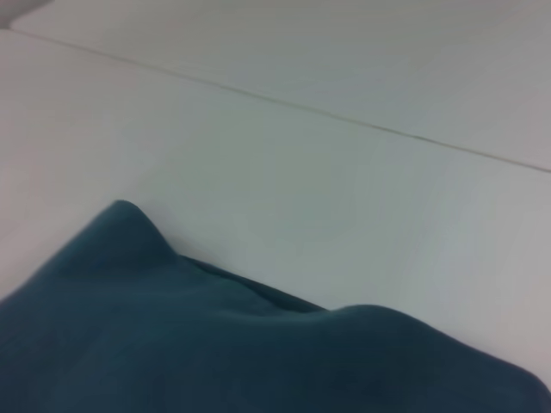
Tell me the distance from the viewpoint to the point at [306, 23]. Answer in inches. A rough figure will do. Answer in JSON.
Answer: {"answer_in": 21}
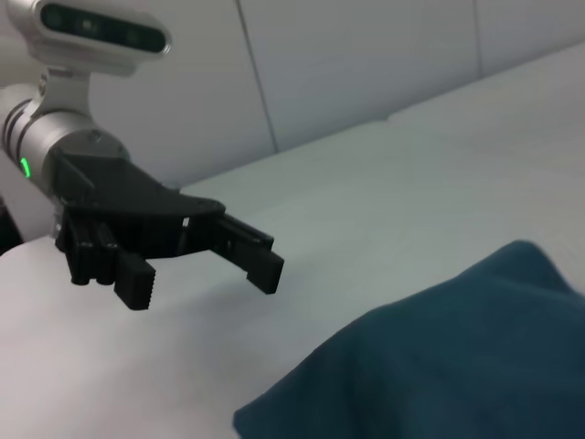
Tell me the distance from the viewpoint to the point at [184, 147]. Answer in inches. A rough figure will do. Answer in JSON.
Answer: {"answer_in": 33}
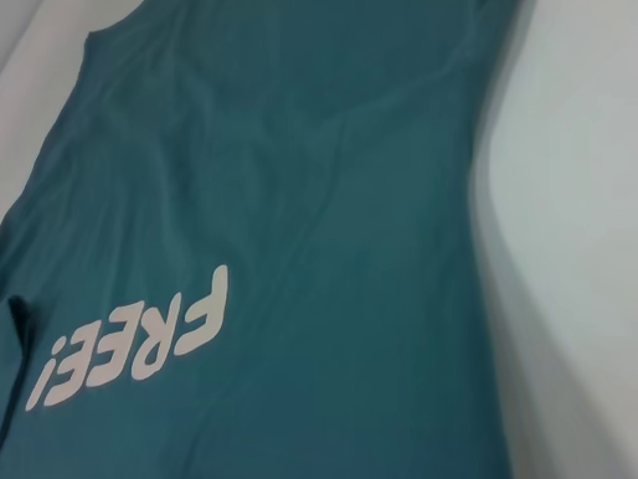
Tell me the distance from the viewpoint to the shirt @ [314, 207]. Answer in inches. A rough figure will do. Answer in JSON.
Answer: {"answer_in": 15}
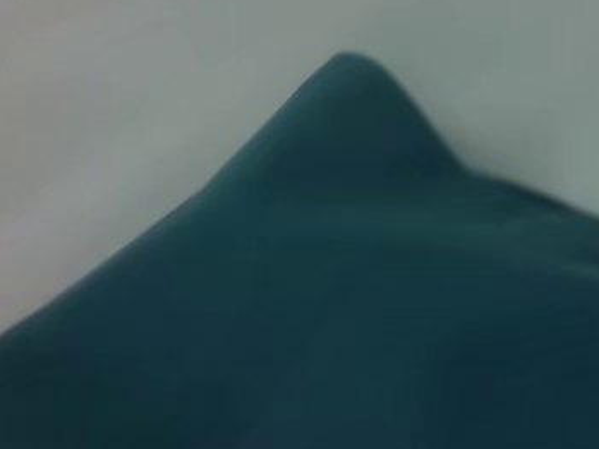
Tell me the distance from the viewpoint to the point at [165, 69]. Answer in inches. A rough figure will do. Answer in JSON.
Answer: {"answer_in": 16}
